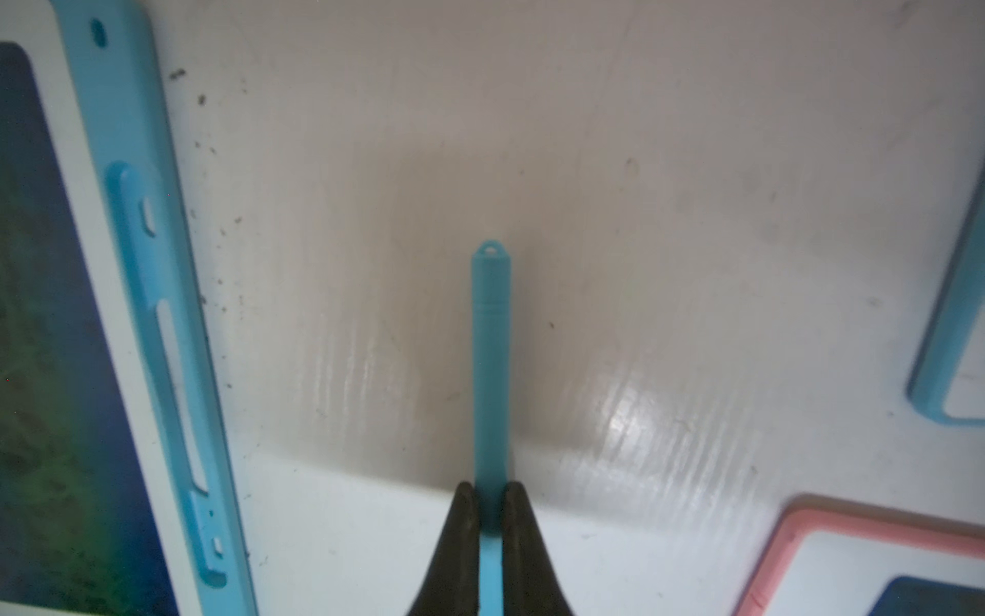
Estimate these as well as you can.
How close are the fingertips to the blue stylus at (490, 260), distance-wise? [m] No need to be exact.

Roughly 0.06 meters.

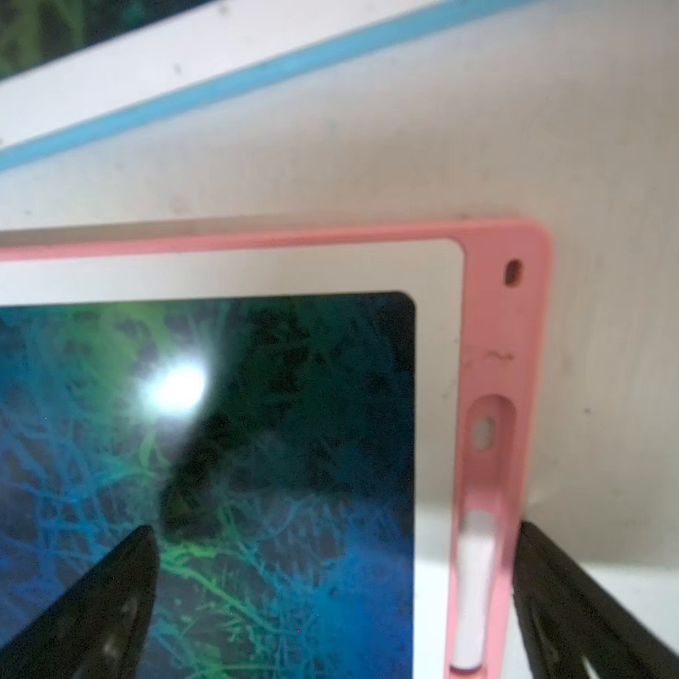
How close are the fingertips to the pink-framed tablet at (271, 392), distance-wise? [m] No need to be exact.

Roughly 0.04 meters.

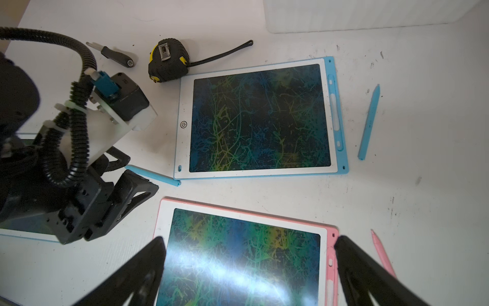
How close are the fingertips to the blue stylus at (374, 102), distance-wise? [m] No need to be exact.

Roughly 0.29 meters.

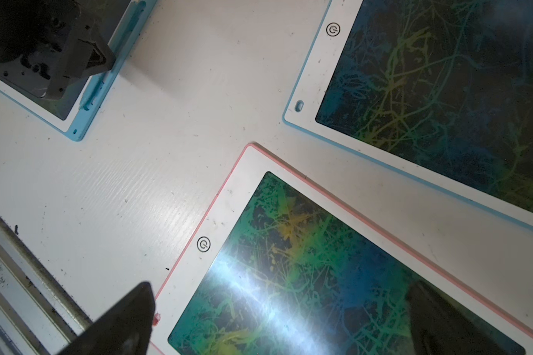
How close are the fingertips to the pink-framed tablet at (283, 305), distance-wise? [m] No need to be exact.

Roughly 0.14 meters.

